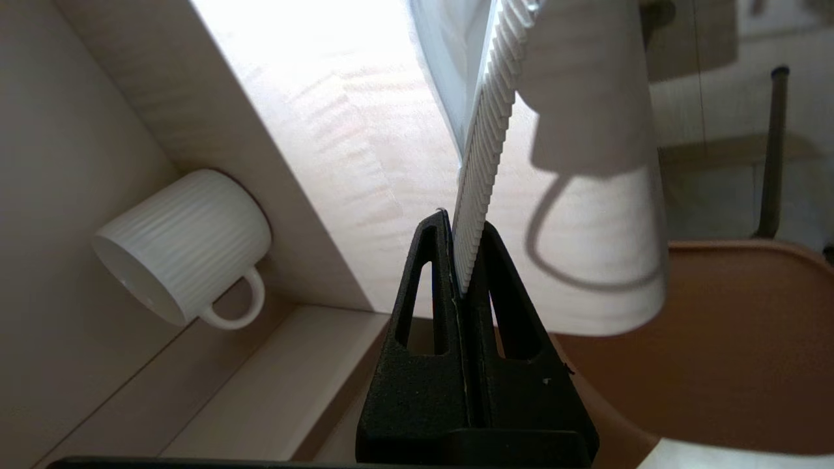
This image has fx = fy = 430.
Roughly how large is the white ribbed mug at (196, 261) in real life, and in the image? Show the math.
True span ≈ 12.2 cm
Opposite edges: (155, 194), (237, 327)
Apparent span = √((237 - 155)² + (327 - 194)²) = 156 px
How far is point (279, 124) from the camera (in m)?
0.273
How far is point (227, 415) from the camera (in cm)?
32.8
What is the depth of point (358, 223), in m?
0.293
